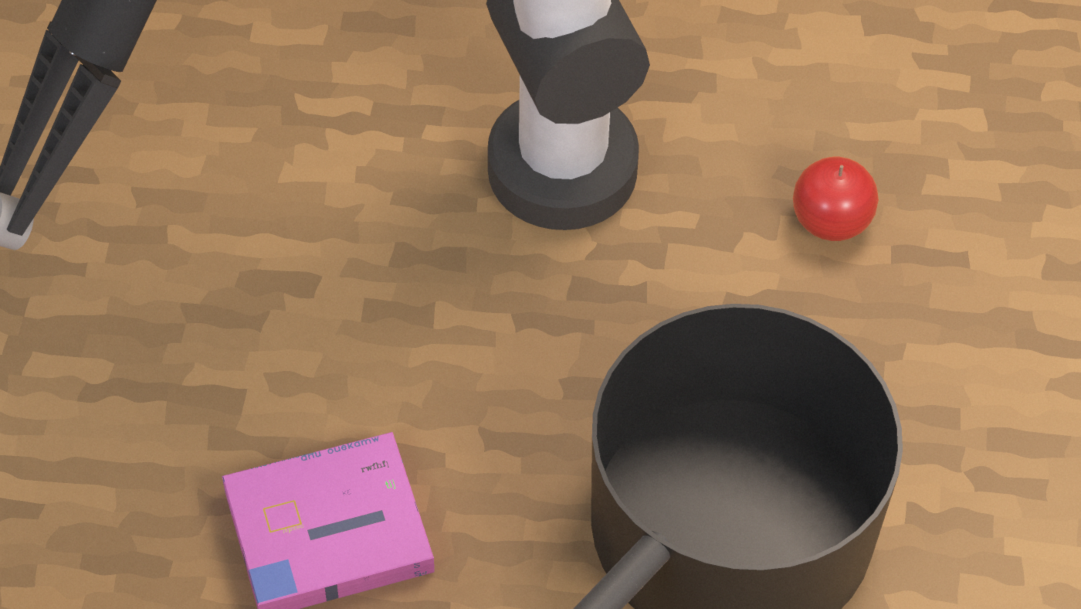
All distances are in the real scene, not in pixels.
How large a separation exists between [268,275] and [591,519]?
12.29 inches

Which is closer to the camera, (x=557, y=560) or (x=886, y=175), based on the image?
(x=557, y=560)

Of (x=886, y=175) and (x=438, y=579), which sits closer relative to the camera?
(x=438, y=579)

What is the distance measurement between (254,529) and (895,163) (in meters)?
0.566

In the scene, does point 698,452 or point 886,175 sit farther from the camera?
point 886,175

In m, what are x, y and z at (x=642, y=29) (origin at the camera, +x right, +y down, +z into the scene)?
(0.080, -0.215, 1.897)

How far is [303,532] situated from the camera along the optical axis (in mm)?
1616

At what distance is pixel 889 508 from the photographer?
1.658 metres

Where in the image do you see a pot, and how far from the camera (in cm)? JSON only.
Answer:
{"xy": [740, 464], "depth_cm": 167.1}

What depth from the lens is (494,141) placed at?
1.788m

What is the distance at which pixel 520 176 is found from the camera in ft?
5.808

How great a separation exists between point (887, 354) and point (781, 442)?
111mm

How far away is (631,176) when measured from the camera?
1.781 meters

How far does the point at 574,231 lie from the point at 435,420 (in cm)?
19.1

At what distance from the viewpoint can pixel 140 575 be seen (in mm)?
1621

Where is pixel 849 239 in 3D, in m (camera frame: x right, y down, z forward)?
(0.228, -0.048, 1.785)

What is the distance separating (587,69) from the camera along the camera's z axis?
1648 millimetres

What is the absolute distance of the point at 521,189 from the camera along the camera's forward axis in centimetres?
176.4
